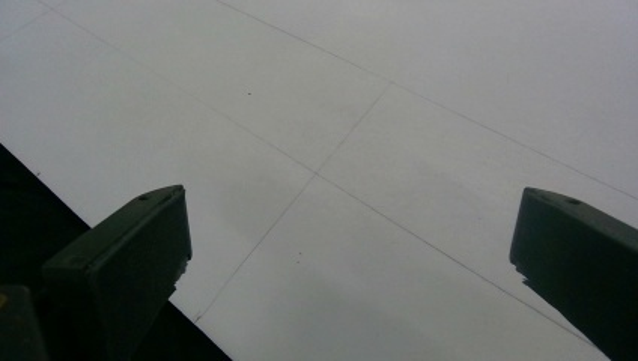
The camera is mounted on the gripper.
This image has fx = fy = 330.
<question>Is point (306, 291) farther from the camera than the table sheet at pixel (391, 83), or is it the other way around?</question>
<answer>table sheet at pixel (391, 83)</answer>
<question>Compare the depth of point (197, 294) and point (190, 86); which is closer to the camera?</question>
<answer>point (197, 294)</answer>
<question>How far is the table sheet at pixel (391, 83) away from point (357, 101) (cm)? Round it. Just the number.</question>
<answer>3</answer>
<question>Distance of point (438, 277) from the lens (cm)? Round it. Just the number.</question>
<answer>18</answer>
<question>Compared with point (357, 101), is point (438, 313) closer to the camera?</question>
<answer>Yes.</answer>
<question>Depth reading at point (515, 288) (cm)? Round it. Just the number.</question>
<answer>17</answer>
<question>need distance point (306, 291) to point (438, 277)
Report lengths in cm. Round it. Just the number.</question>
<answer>7</answer>
